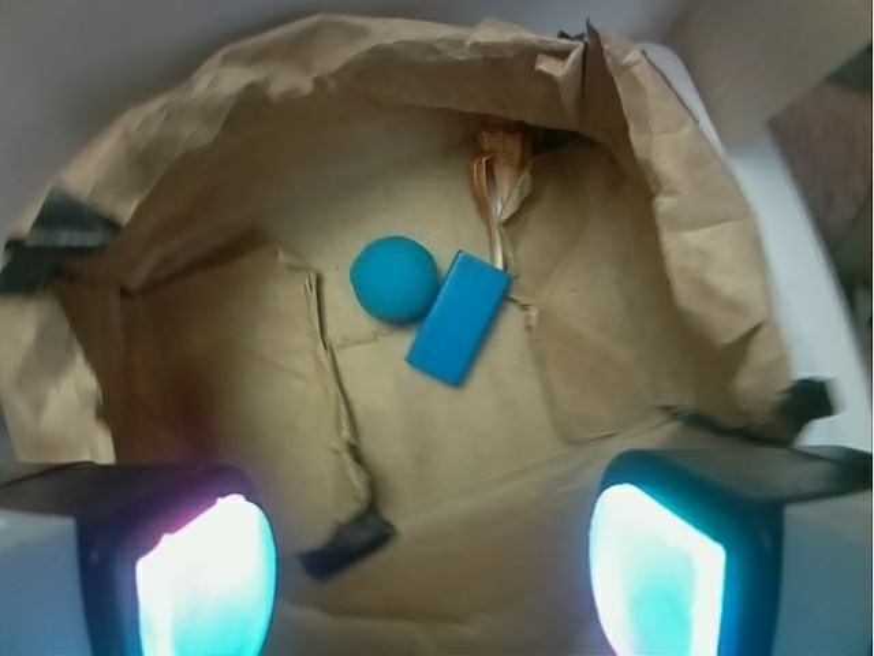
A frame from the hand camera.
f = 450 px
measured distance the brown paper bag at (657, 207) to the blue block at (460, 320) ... 0.10 meters
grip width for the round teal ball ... 0.04 meters
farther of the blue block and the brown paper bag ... the blue block
